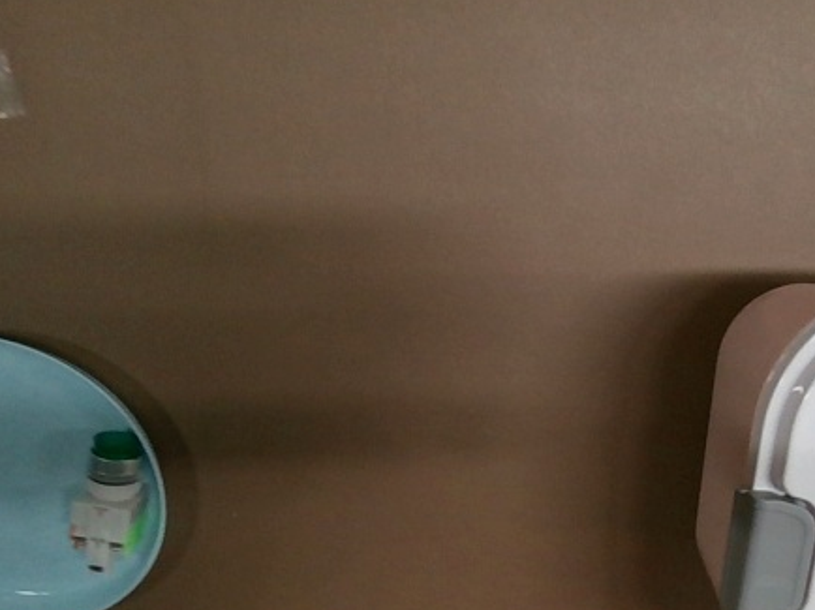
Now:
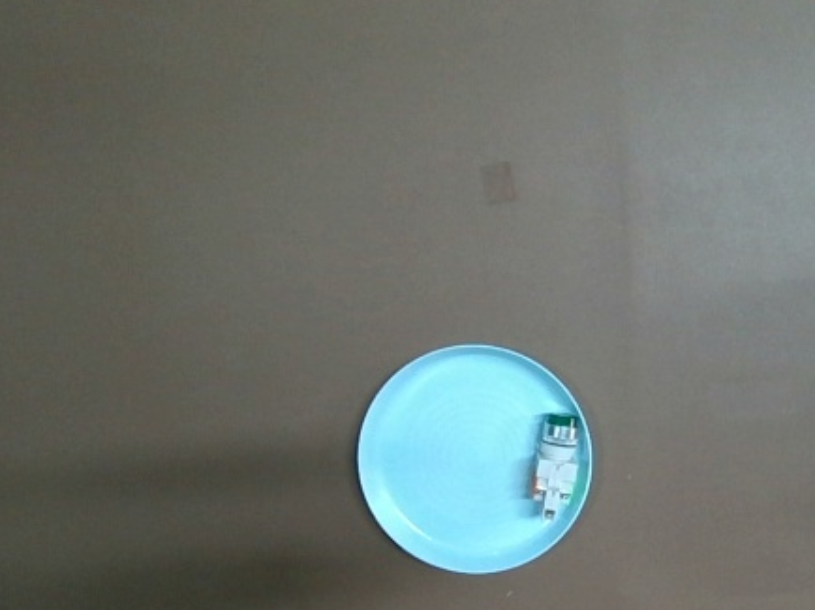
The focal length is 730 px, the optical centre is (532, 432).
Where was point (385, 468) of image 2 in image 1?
out of view
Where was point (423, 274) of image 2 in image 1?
out of view
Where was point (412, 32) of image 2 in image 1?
out of view
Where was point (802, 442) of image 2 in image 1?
[465, 485]
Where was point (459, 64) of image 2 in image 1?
out of view
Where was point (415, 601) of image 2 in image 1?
out of view
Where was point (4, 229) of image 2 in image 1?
out of view
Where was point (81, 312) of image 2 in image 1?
out of view
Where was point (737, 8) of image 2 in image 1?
out of view
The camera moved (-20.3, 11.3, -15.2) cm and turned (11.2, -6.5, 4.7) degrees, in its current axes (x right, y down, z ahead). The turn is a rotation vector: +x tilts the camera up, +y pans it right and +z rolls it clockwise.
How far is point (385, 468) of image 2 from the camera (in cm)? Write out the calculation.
In image 1: out of view, so can't triangulate
Estimated depth ≈ 58.5 cm
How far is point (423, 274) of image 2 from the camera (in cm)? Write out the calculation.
In image 1: out of view, so can't triangulate
Estimated depth ≈ 56.2 cm
